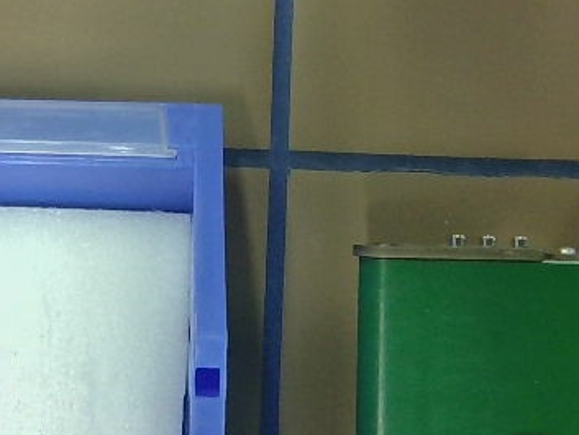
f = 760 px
Tell me the distance from the camera to the spot at (156,59). Give it in inches. Return JSON.
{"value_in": 15.6}
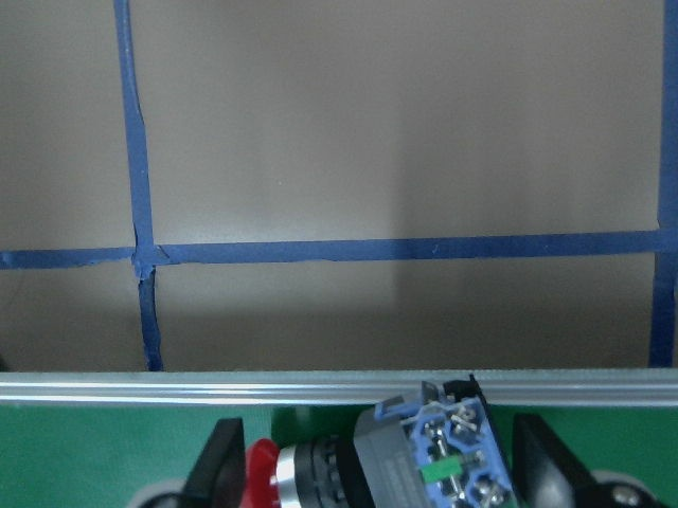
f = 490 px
Tell me the distance from the camera to the spot at (61,337). Give it in inches. Return JSON.
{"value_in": 10.4}
